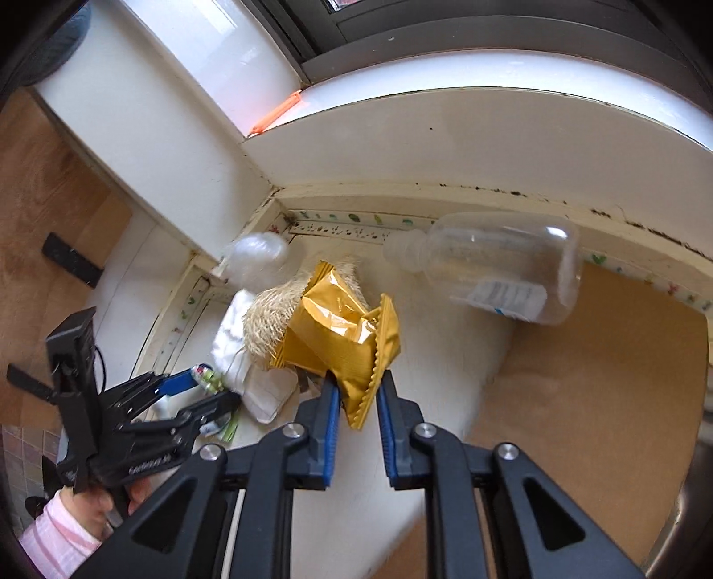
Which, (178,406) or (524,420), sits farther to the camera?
(178,406)

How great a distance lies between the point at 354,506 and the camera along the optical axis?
13.6cm

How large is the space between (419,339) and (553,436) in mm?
104

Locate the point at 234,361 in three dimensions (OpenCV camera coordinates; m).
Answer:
(-0.092, 0.042, 0.187)

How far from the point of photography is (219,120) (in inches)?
7.68

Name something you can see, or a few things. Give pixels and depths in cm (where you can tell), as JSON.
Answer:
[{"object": "gold wrapper", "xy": [343, 339], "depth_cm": 10.6}, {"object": "clear bottle", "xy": [495, 267]}]

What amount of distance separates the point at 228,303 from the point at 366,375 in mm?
238

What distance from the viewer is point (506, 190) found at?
0.474 ft

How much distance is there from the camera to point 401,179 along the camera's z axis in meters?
0.186

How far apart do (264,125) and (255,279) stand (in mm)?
145

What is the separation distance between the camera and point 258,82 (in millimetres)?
199

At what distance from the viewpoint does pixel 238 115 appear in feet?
0.656

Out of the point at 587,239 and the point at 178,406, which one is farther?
the point at 178,406

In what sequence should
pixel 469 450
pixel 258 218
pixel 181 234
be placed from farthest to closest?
1. pixel 258 218
2. pixel 181 234
3. pixel 469 450

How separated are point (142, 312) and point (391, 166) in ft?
1.068

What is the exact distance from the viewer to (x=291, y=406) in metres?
0.187

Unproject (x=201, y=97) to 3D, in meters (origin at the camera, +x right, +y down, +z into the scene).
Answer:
(-0.147, -0.196, 0.168)

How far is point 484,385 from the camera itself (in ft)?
0.454
